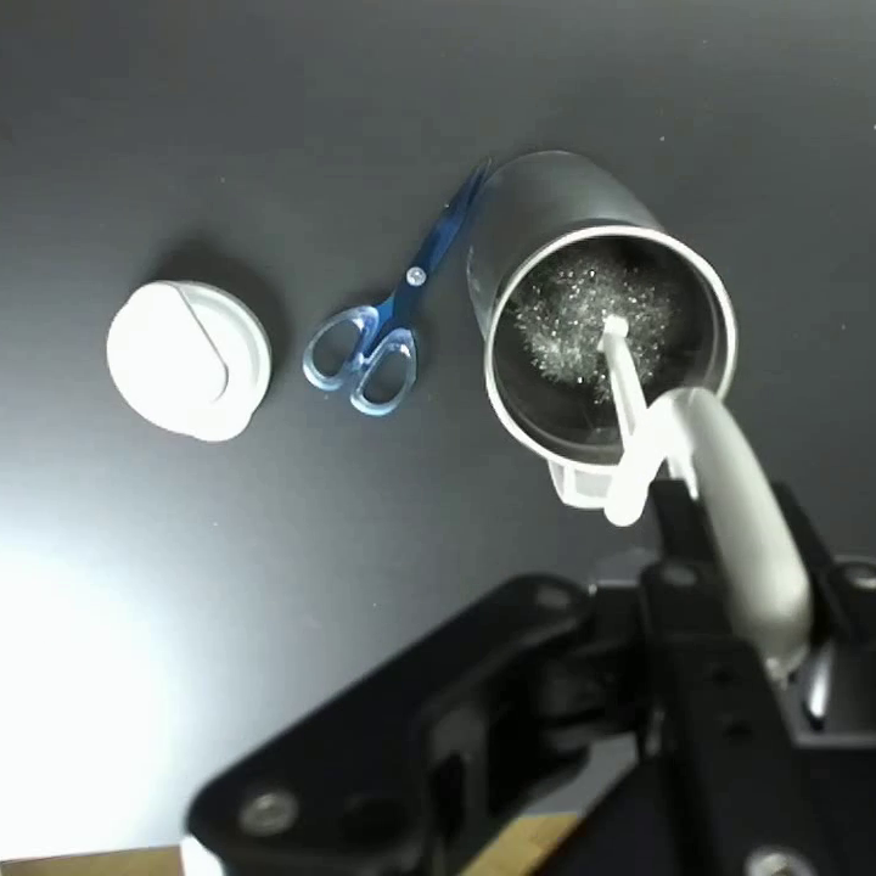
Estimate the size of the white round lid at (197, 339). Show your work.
Real size ≈ 8.8 cm
Edges: (155, 424), (222, 290)
Apparent size = √((222 - 155)² + (424 - 290)²) = 150 px
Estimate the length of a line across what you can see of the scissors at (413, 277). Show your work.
Real size ≈ 15.0 cm
Edges: (349, 381), (488, 159)
Apparent size = √((488 - 349)² + (381 - 159)²) = 262 px
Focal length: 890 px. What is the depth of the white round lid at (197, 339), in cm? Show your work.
Distance = focal length × real size / apparent size = 890 × 8.8 / 150 = 52.2 cm
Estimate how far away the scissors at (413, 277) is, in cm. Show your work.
Distance = focal length × real size / apparent size = 890 × 15.0 / 262 = 51.0 cm
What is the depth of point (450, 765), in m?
0.10
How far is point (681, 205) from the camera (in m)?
0.51
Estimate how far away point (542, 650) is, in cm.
11.0
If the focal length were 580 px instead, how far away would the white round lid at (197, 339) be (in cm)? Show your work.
Distance = focal length × real size / apparent size = 580 × 8.8 / 150 = 34.0 cm
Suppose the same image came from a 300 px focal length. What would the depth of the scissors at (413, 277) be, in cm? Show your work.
Distance = focal length × real size / apparent size = 300 × 15.0 / 262 = 17.2 cm
